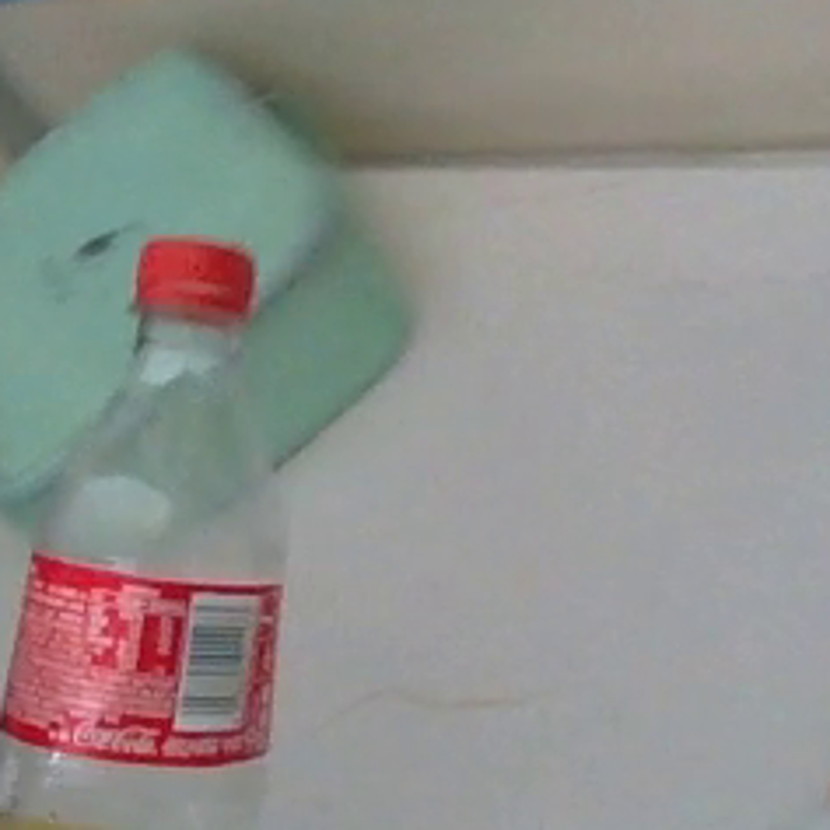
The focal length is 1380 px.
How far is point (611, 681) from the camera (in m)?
0.535
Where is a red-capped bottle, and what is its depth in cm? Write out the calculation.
Pixel: (138, 716)
Opposite edges: (6, 709), (263, 748)
Size in pixels = sqrt((263 - 6)^2 + (748 - 709)^2) = 260 px
True size ≈ 6.3 cm
Distance from the camera = focal length * true size / size in pixels = 1380 * 6.3 / 260 = 33.4 cm
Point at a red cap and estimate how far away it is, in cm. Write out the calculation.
Pixel: (190, 278)
Opposite edges: (142, 269), (252, 289)
Size in pixels = sqrt((252 - 142)^2 + (289 - 269)^2) = 112 px
True size ≈ 2.8 cm
Distance from the camera = focal length * true size / size in pixels = 1380 * 2.8 / 112 = 34.5 cm
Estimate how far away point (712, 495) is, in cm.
55.6
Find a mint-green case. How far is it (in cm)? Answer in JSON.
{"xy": [19, 302], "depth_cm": 73.0}
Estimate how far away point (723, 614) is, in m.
0.525
